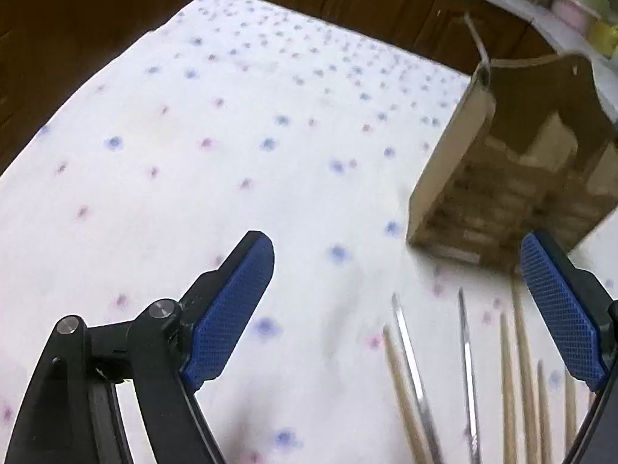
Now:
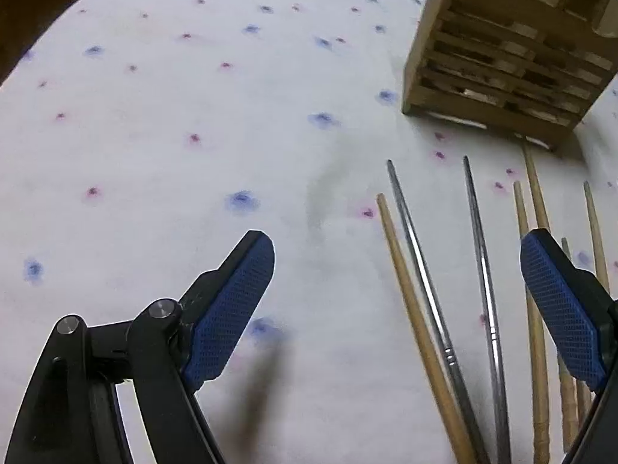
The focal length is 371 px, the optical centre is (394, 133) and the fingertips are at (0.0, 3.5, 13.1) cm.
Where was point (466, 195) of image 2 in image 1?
[458, 325]
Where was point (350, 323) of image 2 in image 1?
[357, 434]
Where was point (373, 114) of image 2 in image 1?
[381, 246]
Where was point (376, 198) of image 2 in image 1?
[382, 329]
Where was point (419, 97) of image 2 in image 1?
[423, 235]
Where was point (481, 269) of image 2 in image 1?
[467, 389]
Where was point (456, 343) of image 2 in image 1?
[443, 449]
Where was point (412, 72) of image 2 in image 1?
[420, 213]
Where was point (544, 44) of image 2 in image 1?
[544, 199]
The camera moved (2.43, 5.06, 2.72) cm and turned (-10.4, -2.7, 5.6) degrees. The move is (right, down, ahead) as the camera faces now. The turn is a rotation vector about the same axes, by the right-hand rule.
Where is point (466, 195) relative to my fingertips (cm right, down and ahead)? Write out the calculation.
In image 1: (458, 325)
Lens distortion: too large to triangulate
Estimated depth ≈ 23.7 cm
Right of the camera = (x − centre x) × depth / focal length = (466 − 394) × 23.7 / 371 = 4.6 cm
Down from the camera = (y − centre y) × depth / focal length = (195 − 133) × 23.7 / 371 = 4.0 cm
Offset = (right, down, depth) − fingertips = (4.6, 4.0, 23.7) − (0.0, 3.5, 13.1) = (4.6, 0.5, 10.6) cm
Between the fingers? no
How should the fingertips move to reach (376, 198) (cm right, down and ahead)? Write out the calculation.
In image 1: (382, 329)
Lens distortion: too large to triangulate
Estimated depth ≈ 21.6 cm
Right of the camera = (x − centre x) × depth / focal length = (376 − 394) × 21.6 / 371 = -1.0 cm
Down from the camera = (y − centre y) × depth / focal length = (198 − 133) × 21.6 / 371 = 3.8 cm
Offset = (right, down, depth) − fingertips = (-1.0, 3.8, 21.6) − (0.0, 3.5, 13.1) = (-1.0, 0.3, 8.5) cm
Between the fingers? no
